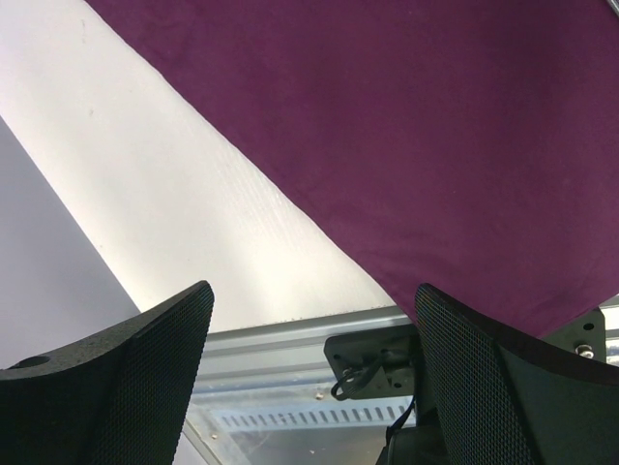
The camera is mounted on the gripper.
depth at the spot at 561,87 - 19.1 cm
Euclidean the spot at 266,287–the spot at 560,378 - 25.5 cm
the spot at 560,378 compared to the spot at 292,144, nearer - the spot at 560,378
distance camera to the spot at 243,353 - 34.6 cm
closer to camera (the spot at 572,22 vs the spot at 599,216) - the spot at 572,22
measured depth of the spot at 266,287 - 30.2 cm
